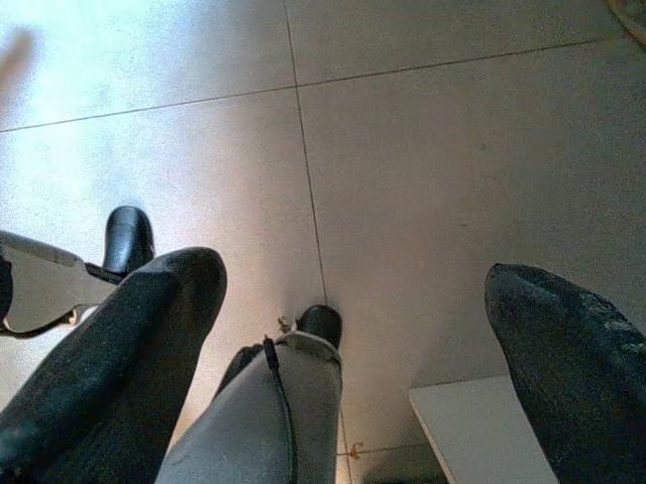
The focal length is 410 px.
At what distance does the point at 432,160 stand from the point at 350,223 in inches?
6.11

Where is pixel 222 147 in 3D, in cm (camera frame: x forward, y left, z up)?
(62.3, 15.3, 13.7)

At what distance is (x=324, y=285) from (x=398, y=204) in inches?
6.55

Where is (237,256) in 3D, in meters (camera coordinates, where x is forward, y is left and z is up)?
(0.623, 0.130, -0.029)

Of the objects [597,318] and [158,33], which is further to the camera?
[158,33]

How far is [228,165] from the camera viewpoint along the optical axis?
62.2 centimetres

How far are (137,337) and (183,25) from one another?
68.5 cm

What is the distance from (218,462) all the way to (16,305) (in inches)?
11.00

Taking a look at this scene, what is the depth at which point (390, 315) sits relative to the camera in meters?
0.621

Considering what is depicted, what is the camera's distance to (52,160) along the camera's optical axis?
630 millimetres

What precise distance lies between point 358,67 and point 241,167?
0.235 m

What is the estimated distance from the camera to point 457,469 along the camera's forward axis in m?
0.376

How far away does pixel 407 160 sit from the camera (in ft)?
2.024

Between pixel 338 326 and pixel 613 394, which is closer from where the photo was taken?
pixel 613 394

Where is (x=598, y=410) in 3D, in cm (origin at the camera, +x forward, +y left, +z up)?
(6.3, -4.3, -2.7)

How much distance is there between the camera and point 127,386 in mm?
58

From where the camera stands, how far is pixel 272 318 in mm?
625

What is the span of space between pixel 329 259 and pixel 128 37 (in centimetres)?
46.0

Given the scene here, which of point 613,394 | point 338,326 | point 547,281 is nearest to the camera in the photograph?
point 613,394

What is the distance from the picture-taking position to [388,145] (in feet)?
2.026

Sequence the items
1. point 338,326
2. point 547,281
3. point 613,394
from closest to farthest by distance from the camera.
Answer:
point 613,394
point 547,281
point 338,326

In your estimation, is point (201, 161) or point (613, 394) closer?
point (613, 394)

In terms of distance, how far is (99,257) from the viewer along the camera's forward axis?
2.070 ft
